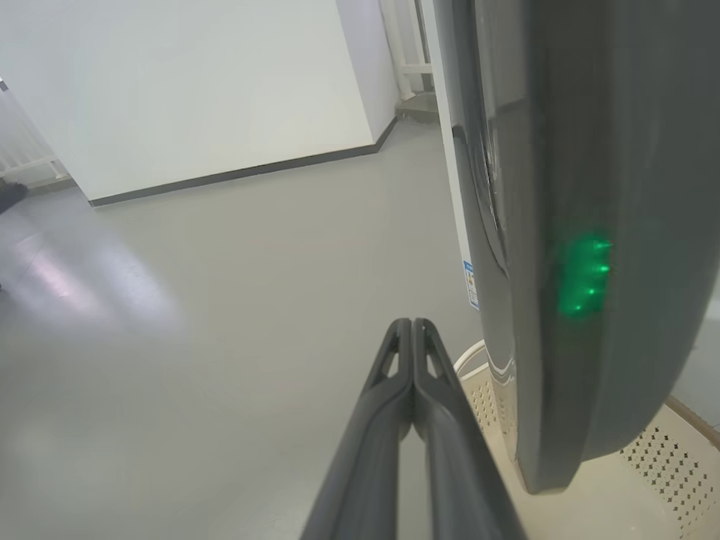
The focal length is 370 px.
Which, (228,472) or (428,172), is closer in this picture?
(228,472)

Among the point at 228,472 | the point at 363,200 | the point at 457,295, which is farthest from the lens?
the point at 363,200

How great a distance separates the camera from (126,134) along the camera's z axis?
1.978m

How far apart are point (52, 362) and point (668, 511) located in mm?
1277

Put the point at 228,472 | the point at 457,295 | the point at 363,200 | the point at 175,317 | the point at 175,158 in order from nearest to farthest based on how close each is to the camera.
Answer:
1. the point at 228,472
2. the point at 457,295
3. the point at 175,317
4. the point at 363,200
5. the point at 175,158

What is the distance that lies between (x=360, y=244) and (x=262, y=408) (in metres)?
0.531

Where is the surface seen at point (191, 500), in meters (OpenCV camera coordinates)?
(-0.246, 0.337, 0.553)

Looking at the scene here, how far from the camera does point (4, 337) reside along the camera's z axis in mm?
1180

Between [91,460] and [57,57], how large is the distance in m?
1.897

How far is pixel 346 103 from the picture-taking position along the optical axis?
1.666m

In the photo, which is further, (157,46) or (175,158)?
(175,158)

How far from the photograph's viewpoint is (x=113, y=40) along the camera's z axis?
5.507ft

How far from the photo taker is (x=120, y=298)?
118.7 centimetres

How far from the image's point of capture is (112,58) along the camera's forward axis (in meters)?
1.747

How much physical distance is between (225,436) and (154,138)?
6.035 feet

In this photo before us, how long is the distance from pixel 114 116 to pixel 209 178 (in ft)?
1.696

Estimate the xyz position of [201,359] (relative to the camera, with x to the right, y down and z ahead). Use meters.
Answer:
(-0.343, 0.195, 0.830)

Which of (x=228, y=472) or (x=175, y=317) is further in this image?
(x=175, y=317)

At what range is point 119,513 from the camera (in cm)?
57.4

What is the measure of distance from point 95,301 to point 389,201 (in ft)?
3.227

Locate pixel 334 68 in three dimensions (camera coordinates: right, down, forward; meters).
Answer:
(-0.114, -0.873, 1.594)

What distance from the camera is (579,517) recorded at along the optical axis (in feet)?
1.282

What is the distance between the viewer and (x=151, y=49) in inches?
66.14
